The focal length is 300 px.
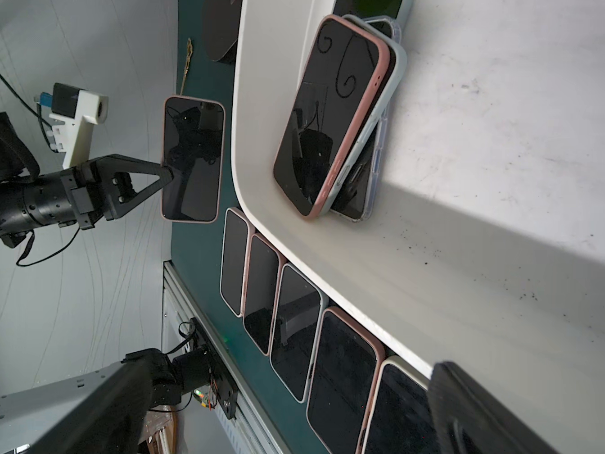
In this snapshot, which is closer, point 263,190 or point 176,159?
point 263,190

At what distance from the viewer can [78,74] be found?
1.798ft

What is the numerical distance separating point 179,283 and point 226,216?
1.008ft

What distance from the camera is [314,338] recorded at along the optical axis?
0.343 m

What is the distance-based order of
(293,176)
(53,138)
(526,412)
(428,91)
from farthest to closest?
1. (53,138)
2. (293,176)
3. (428,91)
4. (526,412)

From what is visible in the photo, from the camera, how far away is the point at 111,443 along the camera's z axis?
0.086 metres

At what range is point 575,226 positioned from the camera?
0.180 meters

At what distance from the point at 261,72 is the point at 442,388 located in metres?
0.272

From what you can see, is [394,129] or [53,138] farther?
[53,138]

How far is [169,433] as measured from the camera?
80.3 centimetres

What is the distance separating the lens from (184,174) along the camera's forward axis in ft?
1.262

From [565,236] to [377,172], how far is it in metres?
0.121

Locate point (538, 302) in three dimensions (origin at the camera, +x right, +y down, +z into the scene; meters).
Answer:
(0.141, 0.042, 0.196)

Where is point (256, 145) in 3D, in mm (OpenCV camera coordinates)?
(-47, -78, 300)

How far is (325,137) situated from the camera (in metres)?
0.257

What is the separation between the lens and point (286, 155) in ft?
0.970

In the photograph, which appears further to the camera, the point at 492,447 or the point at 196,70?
the point at 196,70

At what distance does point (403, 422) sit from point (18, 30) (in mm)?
776

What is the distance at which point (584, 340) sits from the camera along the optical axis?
18.1 centimetres

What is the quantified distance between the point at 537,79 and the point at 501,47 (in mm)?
30

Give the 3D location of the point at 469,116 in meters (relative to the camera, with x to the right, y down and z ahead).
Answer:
(0.112, -0.070, 0.211)

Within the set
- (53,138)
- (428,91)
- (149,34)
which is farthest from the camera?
(149,34)

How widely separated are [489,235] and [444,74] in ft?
0.358
